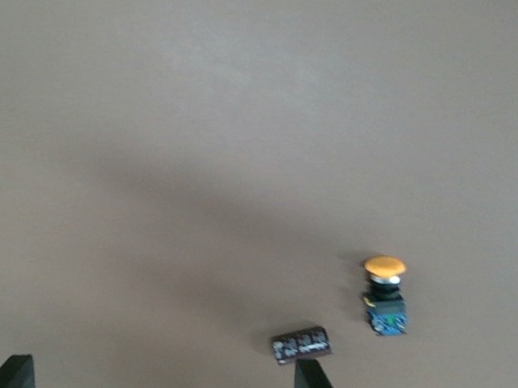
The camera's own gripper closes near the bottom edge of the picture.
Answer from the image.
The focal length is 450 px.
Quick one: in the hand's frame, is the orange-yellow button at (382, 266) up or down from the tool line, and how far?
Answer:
The gripper should go 3.8 centimetres down.
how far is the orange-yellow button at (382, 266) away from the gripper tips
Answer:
I estimate 36.9 centimetres.
